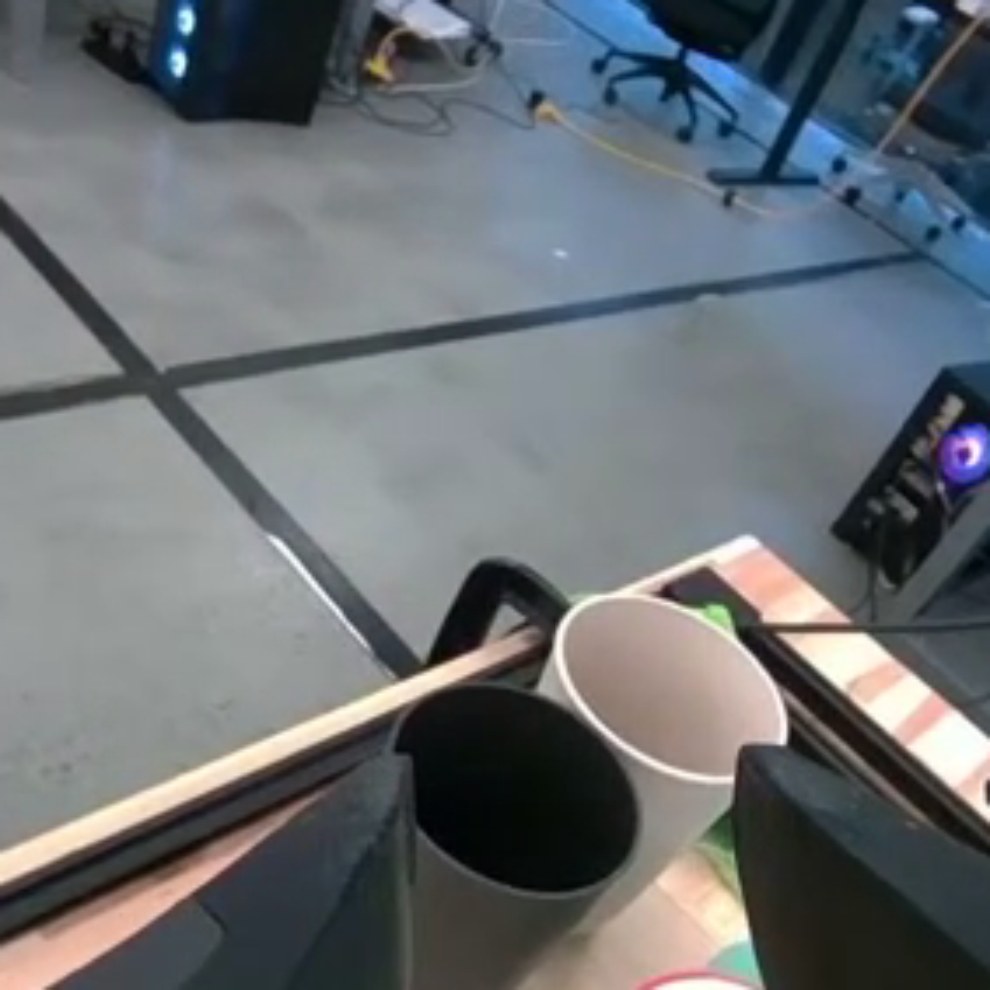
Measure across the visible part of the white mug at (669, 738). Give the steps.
True size ≈ 9.2 cm
Edges: (642, 595), (690, 846)
Size in the image = √((690 − 642)² + (846 − 595)²) = 256 px
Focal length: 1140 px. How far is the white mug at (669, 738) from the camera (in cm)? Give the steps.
Depth = focal length × true size ÷ size in the image = 1140 × 9.2 ÷ 256 = 41.0 cm
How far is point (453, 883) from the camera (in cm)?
31.0
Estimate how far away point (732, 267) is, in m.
4.00
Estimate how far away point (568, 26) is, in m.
5.55
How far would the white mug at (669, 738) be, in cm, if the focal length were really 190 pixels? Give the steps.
Depth = focal length × true size ÷ size in the image = 190 × 9.2 ÷ 256 = 6.8 cm
